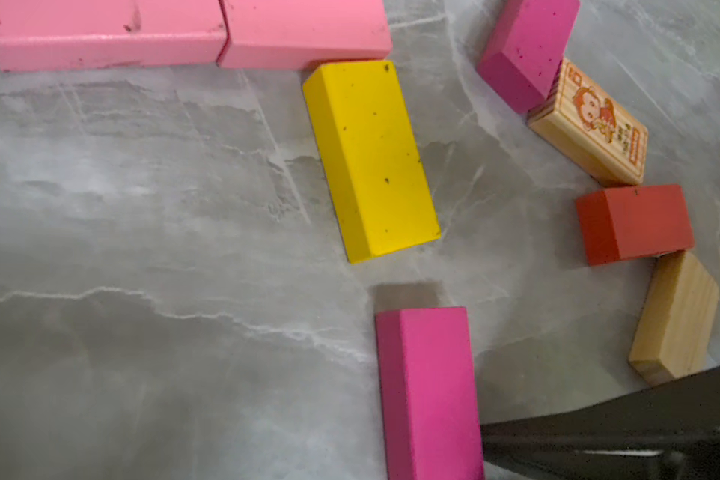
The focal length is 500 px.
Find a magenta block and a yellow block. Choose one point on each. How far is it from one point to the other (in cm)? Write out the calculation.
Magenta block: at (424, 338), depth ≈ 16.1 cm
Yellow block: at (384, 207), depth ≈ 16.2 cm
Difference across the image ≈ 4.1 cm
Depth difference = 16.2 - 16.1 = 0.1 cm
Straight-line distance = sqrt(difference across the image^2 + depth difference^2) = sqrt(4.1^2 + 0.1^2) = 4.1 cm
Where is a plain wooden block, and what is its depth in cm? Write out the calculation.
Position in the image: (679, 314)
Edge pixels: (643, 309), (711, 329)
Apparent size = sqrt((711 - 643)^2 + (329 - 309)^2) = 71 px
Real size ≈ 3.5 cm
Depth = focal length * real size / apparent size = 500 * 3.5 / 71 = 24.6 cm
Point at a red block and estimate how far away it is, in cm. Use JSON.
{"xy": [634, 220], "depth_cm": 22.2}
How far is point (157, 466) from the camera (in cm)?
13.4
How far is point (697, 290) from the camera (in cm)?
23.7
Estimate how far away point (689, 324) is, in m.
0.229
